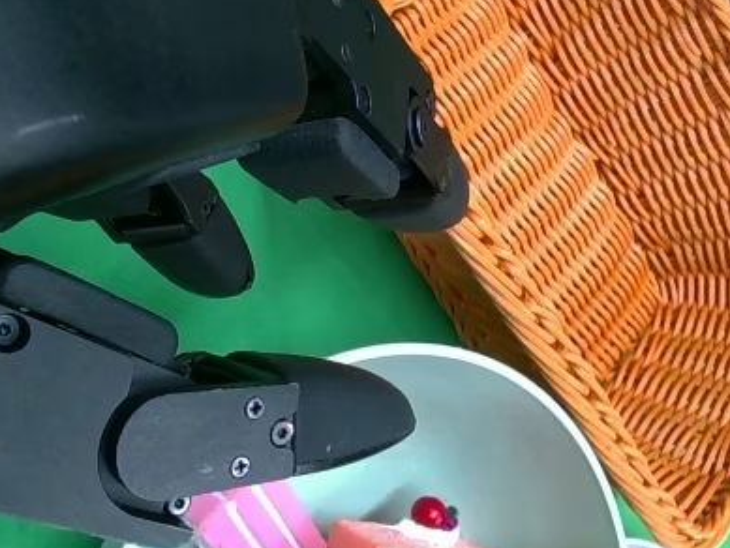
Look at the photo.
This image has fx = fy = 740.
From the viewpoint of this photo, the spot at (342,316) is 322 mm away.
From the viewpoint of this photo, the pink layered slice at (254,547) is 243 mm away.
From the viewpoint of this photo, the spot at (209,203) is 166 mm away.
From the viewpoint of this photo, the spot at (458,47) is 347 mm away.
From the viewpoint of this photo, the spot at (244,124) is 92 mm away.
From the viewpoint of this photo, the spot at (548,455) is 267 mm away.
